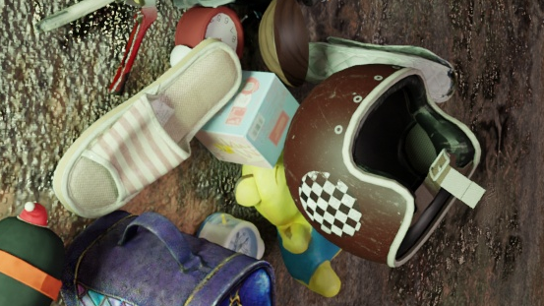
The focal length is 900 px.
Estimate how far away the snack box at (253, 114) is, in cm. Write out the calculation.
Opposite edges: (279, 79), (218, 159)
Actual span across the view ≈ 12.5 cm
Span in the image = √((279 − 218)² + (159 − 79)²) = 101 px
Depth = focal length × actual span ÷ span in the image = 900 × 12.5 ÷ 101 = 111.4 cm
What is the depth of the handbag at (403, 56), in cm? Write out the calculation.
Opposite edges: (308, 55), (454, 79)
Actual span across the view ≈ 20.6 cm
Span in the image = √((454 − 308)² + (79 − 55)²) = 148 px
Depth = focal length × actual span ÷ span in the image = 900 × 20.6 ÷ 148 = 125.3 cm
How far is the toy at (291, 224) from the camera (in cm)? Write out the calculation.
Opposite edges: (247, 165), (333, 296)
Actual span across the view ≈ 20.5 cm
Span in the image = √((333 − 247)² + (296 − 165)²) = 157 px
Depth = focal length × actual span ÷ span in the image = 900 × 20.5 ÷ 157 = 117.5 cm
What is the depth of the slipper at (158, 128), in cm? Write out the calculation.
Opposite edges: (59, 201), (240, 65)
Actual span across the view ≈ 25.1 cm
Span in the image = √((240 − 59)² + (201 − 65)²) = 226 px
Depth = focal length × actual span ÷ span in the image = 900 × 25.1 ÷ 226 = 100.0 cm
